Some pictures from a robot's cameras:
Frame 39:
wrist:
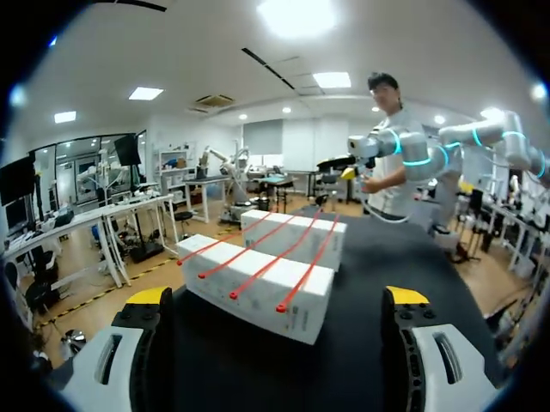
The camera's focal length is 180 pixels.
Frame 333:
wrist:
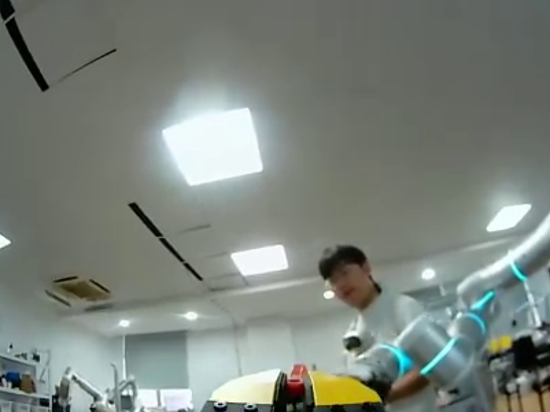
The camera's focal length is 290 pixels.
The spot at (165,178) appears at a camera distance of 212.1 cm.
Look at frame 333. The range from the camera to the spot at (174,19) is 120.4 cm.
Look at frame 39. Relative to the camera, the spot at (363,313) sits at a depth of 27.3 cm.
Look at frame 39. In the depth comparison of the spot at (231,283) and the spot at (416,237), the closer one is the spot at (231,283).
